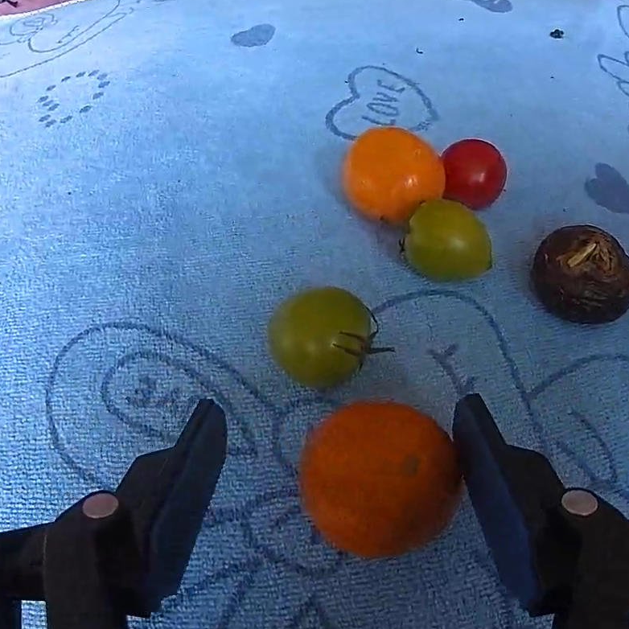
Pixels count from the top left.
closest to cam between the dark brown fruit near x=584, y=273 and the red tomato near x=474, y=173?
dark brown fruit
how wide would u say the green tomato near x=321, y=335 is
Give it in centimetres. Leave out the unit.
3
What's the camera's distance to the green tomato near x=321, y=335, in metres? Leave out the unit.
0.13
